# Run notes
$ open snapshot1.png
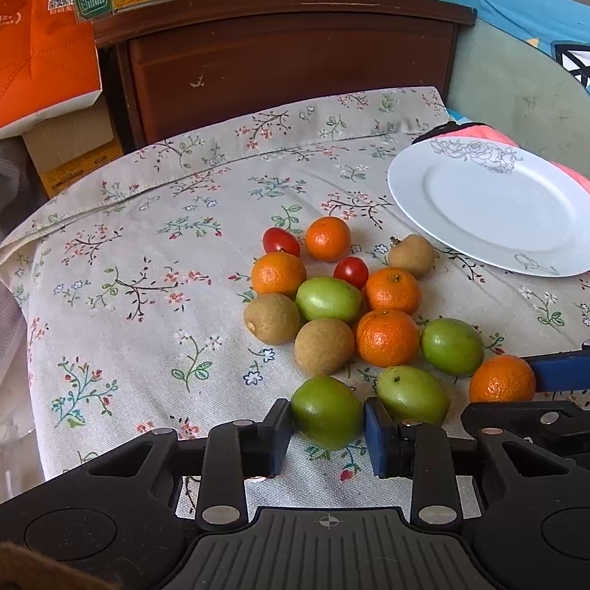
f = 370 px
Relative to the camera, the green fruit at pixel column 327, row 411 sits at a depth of 13.6 cm.
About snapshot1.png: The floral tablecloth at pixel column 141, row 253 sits 23.9 cm from the camera.
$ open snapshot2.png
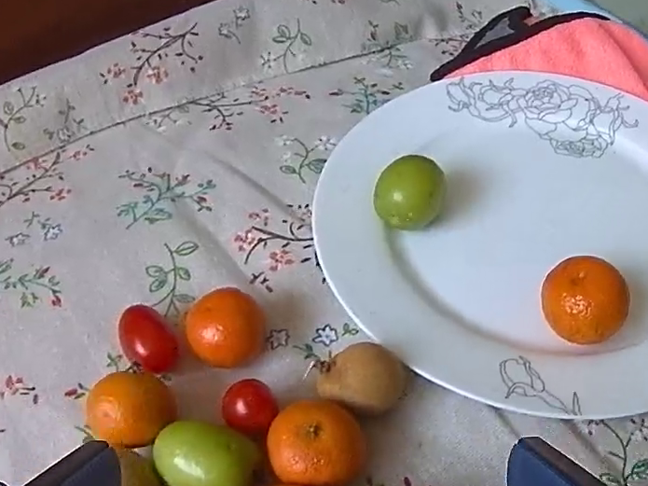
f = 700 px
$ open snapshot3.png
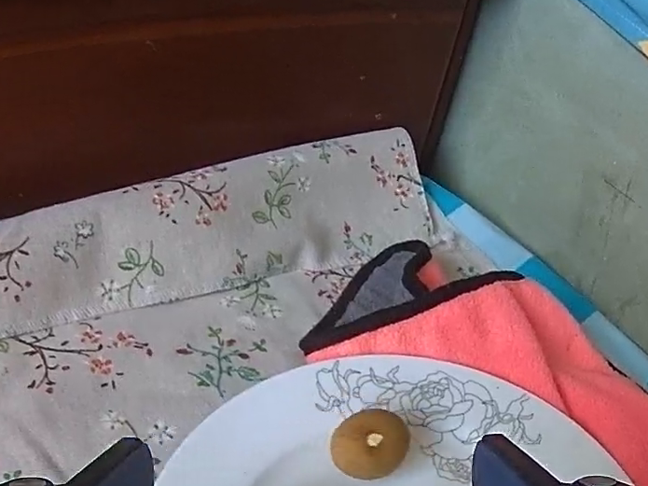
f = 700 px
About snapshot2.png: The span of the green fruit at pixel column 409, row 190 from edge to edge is 3.0 cm.
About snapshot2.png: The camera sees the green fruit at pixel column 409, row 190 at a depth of 27.9 cm.
